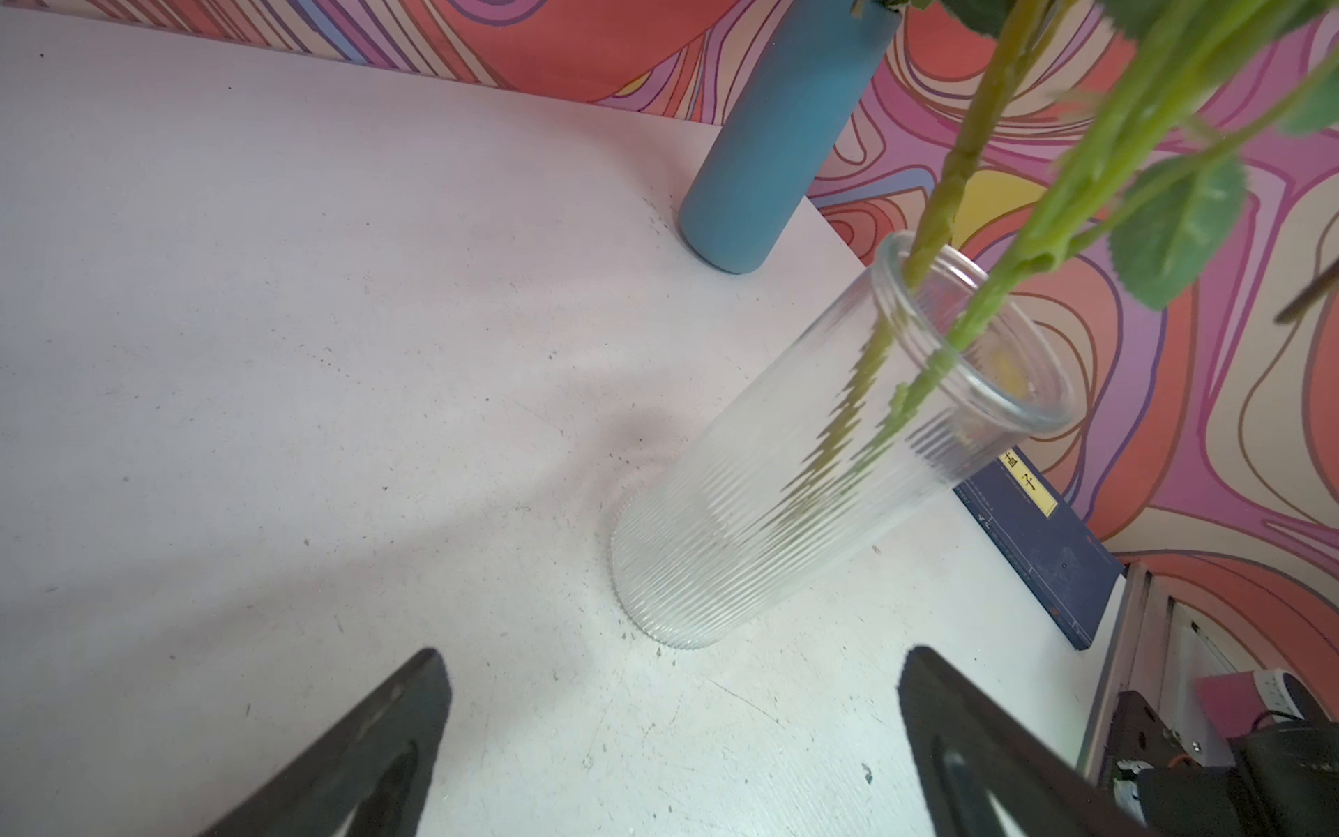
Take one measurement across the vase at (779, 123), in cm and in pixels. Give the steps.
Actual size ~ 8.5 cm
Opposite edges: (737, 99), (829, 152)
Size in the image = sqrt((829 - 737)**2 + (152 - 99)**2) = 106 px
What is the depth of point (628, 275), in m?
0.39
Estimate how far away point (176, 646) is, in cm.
16.9
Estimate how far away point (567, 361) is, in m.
0.32
